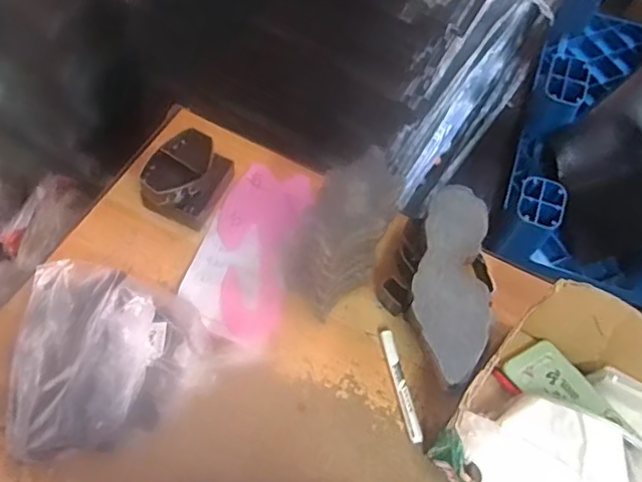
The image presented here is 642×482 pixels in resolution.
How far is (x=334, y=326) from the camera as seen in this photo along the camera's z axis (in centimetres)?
76.6

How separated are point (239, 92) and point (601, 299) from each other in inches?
35.17

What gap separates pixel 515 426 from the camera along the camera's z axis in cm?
67.8

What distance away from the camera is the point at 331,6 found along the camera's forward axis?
119.3 centimetres

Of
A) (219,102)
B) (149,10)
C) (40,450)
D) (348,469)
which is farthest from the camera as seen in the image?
(219,102)

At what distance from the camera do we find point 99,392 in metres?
0.608

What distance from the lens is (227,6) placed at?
1.202 metres

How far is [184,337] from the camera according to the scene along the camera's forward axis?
2.216ft

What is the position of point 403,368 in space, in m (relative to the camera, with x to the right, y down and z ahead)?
(0.106, 0.168, 0.756)

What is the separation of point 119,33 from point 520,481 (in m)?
1.122

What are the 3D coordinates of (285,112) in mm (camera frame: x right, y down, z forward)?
(-84, -287, 1338)

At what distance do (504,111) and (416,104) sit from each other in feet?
2.068

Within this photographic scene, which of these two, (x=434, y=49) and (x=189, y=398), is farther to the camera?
(x=434, y=49)

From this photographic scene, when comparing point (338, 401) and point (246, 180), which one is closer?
point (338, 401)

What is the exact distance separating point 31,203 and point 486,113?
1196 mm

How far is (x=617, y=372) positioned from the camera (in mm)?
733

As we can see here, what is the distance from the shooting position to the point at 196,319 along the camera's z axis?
0.692 m

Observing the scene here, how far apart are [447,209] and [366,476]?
0.363 meters

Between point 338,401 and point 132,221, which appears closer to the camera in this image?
point 338,401

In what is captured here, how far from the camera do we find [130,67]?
1.271m

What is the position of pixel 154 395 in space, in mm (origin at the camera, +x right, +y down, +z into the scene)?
(-197, 182, 653)

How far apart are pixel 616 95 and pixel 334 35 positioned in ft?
2.182

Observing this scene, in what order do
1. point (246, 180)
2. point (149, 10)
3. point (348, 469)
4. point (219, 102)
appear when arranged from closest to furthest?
1. point (348, 469)
2. point (246, 180)
3. point (149, 10)
4. point (219, 102)
